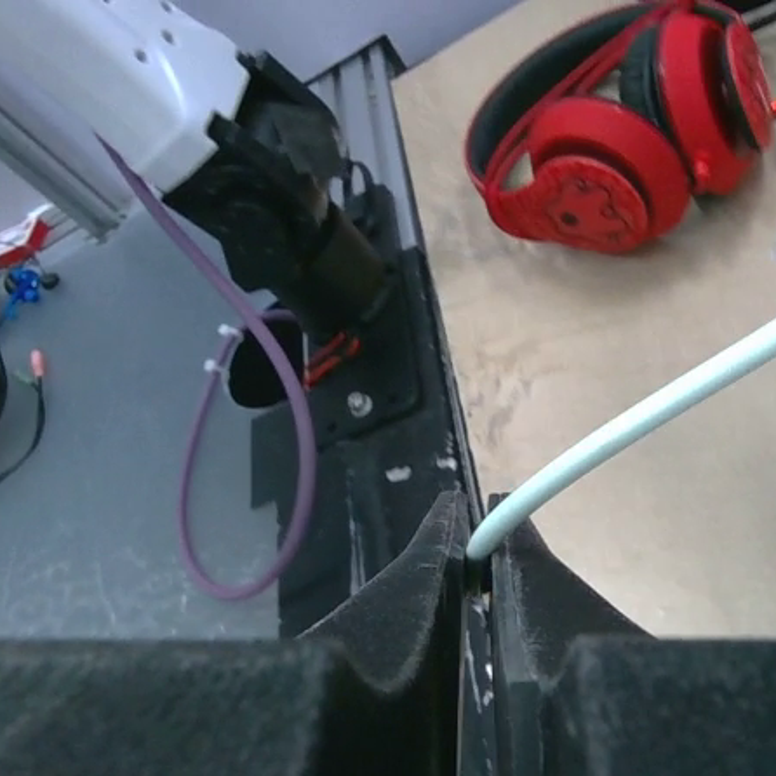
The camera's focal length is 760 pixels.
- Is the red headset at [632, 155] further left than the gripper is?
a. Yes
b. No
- b
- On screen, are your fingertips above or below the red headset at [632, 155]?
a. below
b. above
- a
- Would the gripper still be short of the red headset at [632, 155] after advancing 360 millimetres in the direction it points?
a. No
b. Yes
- a
